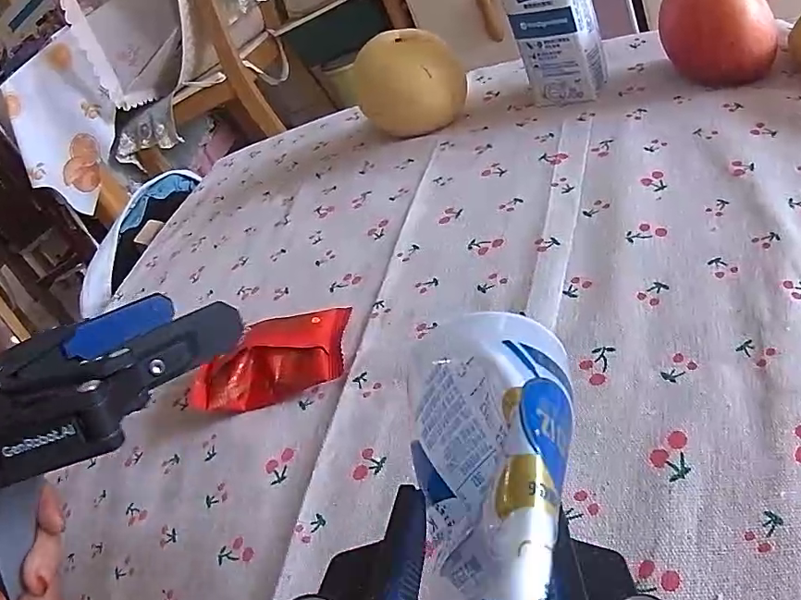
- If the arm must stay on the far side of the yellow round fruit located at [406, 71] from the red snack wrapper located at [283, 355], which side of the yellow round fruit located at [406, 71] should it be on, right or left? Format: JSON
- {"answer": "right"}
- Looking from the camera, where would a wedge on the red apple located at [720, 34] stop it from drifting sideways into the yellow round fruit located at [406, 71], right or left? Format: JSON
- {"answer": "left"}
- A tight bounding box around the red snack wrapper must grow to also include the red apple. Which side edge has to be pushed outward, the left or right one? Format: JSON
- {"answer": "right"}
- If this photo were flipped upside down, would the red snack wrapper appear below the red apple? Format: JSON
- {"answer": "no"}
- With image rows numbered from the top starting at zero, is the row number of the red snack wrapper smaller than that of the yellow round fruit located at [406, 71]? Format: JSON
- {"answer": "no"}
